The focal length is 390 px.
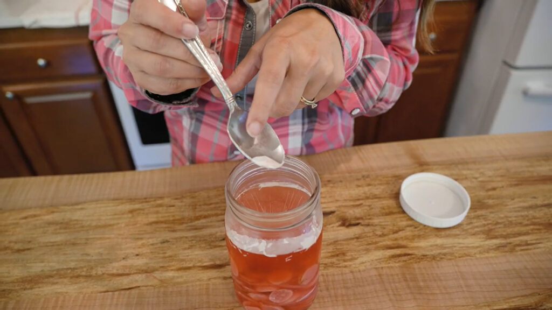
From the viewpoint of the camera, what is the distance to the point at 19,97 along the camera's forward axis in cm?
132

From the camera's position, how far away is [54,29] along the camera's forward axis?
1195 mm

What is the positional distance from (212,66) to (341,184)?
12.1 inches

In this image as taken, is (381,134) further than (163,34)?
Yes

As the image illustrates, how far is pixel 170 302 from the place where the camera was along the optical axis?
18.5 inches

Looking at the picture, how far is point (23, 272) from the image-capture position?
0.51 metres

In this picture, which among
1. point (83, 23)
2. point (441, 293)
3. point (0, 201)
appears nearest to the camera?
point (441, 293)

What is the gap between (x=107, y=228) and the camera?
57 centimetres

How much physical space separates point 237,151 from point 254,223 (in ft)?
1.25

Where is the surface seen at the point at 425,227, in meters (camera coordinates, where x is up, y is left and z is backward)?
(-0.11, -0.22, -0.56)

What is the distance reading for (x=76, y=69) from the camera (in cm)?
127

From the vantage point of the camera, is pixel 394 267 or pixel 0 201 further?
pixel 0 201

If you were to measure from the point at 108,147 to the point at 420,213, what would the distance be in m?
1.28

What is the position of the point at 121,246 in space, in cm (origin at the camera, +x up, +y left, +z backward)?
(-13, 22, -54)

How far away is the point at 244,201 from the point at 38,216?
34 centimetres

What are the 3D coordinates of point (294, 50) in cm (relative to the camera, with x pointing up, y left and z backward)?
(11, -2, -41)

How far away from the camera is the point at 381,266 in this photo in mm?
502

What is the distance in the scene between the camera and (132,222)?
0.57 meters

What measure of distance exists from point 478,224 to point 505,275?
88mm

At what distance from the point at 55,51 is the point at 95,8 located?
60 cm

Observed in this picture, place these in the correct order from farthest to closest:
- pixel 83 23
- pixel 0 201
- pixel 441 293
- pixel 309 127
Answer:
pixel 83 23, pixel 309 127, pixel 0 201, pixel 441 293

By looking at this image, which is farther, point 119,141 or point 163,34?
point 119,141

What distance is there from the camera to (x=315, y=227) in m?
0.43
